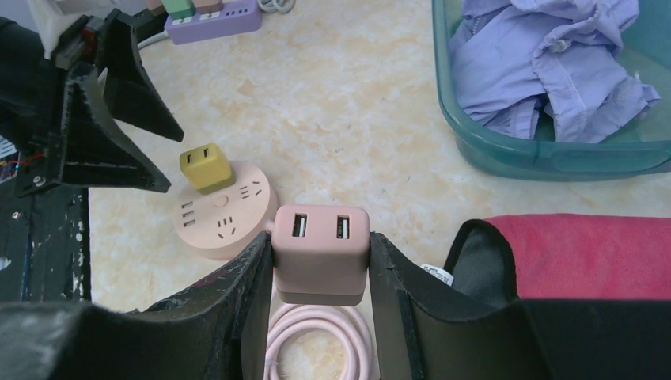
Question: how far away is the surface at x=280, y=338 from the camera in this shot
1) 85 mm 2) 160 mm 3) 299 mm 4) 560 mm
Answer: 3) 299 mm

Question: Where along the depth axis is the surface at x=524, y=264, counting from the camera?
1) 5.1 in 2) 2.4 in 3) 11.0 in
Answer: 3) 11.0 in

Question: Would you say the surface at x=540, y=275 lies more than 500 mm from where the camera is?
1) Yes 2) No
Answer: 2) No

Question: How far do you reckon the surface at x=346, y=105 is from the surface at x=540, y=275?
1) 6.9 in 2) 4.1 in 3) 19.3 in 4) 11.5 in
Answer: 4) 11.5 in

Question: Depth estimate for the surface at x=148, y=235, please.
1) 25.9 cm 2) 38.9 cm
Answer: 2) 38.9 cm

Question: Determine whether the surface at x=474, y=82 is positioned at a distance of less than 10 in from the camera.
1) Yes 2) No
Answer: 2) No

